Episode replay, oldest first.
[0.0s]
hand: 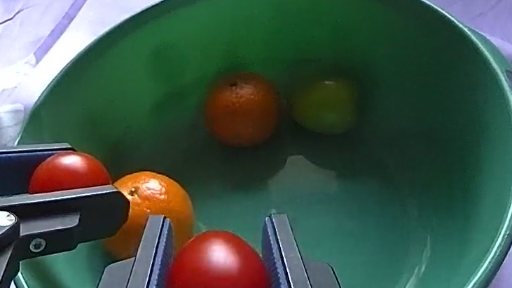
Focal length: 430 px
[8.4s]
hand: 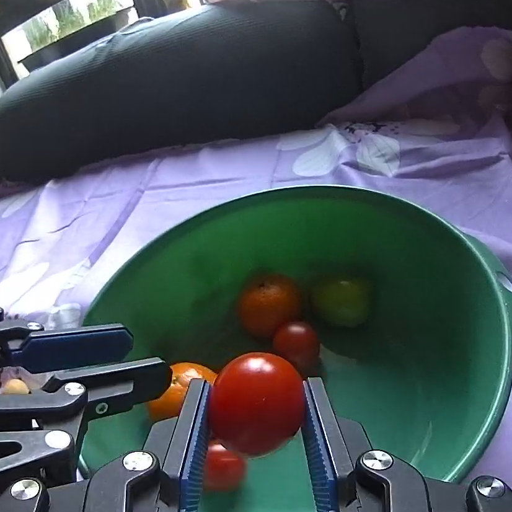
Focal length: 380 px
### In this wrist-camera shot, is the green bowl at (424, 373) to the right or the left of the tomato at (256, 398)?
Right

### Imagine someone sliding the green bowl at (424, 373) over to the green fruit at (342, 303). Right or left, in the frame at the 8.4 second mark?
Left

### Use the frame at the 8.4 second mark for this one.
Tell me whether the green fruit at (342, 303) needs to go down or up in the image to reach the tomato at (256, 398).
Down

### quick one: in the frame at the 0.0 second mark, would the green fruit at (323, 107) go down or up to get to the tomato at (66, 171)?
Down

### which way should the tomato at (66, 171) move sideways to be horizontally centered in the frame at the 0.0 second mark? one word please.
Right

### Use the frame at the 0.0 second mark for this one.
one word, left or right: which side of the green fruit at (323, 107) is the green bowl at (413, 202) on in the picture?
Right

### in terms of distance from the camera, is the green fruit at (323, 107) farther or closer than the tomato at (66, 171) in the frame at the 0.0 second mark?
Farther

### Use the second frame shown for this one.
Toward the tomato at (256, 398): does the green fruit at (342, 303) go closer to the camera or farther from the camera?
Closer

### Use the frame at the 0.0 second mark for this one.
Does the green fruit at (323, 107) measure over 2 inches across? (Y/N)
N

